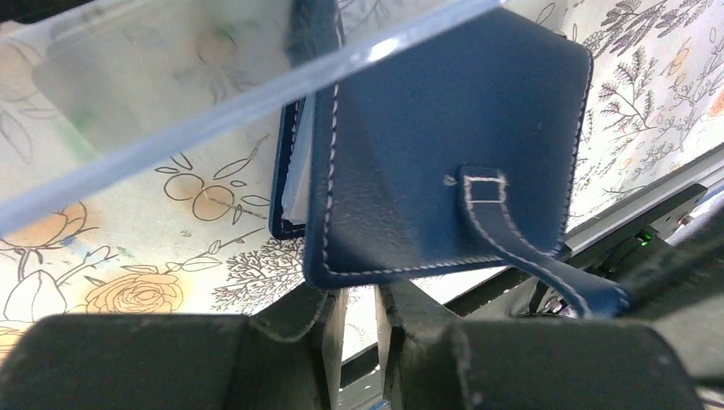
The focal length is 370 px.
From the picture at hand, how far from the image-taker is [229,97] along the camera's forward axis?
9.1 centimetres

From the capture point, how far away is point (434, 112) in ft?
0.298

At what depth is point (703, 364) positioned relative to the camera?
84mm

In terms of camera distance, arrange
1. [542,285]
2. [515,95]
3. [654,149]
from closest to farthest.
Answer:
1. [515,95]
2. [654,149]
3. [542,285]

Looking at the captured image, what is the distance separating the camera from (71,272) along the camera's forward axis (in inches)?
3.90

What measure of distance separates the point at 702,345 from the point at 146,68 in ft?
0.453

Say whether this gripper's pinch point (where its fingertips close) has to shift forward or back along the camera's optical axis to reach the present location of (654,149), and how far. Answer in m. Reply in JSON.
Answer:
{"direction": "forward", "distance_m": 0.096}

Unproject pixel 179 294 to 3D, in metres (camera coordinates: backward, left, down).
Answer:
(-0.122, 0.062, 0.029)

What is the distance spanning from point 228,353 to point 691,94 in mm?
291

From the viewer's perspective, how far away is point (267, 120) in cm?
10.0

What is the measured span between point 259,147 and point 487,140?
6.3 centimetres

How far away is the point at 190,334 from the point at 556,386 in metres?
0.032

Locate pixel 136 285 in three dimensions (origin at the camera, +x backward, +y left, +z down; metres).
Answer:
(-0.112, 0.070, 0.024)

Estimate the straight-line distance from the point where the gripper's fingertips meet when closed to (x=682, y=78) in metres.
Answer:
0.207

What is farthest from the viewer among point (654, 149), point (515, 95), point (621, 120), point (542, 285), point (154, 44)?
point (542, 285)

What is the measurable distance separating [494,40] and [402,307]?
75 millimetres

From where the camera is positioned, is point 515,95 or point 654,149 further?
point 654,149

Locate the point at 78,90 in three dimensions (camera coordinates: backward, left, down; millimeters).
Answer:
(-76, 59, -25)

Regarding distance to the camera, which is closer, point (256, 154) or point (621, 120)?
point (256, 154)

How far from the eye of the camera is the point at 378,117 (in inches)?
3.31

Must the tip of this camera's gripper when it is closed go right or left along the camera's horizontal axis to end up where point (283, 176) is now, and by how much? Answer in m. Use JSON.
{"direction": "left", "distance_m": 0.022}

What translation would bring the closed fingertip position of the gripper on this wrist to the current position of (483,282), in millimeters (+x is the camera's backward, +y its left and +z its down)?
(-105, -86, 32)

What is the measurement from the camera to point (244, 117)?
0.315 ft

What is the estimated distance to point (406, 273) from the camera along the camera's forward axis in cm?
8.8

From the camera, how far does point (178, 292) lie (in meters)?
0.122

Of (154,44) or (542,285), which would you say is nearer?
(154,44)

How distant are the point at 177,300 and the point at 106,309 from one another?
0.78 inches
